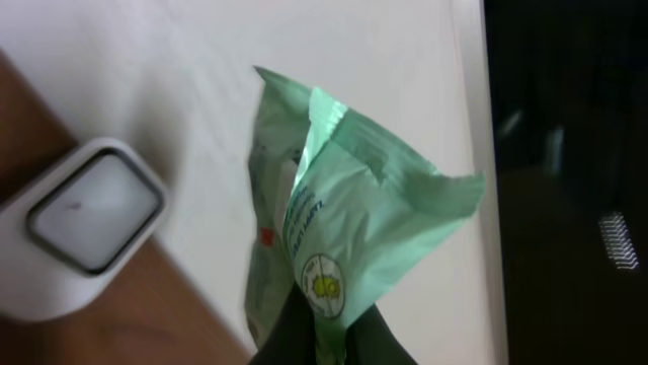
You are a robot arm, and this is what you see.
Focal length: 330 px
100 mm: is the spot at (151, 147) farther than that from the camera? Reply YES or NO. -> YES
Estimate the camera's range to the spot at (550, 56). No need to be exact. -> 277 mm
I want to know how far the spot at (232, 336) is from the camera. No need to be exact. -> 490 mm
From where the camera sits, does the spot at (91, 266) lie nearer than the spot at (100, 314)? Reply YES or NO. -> YES
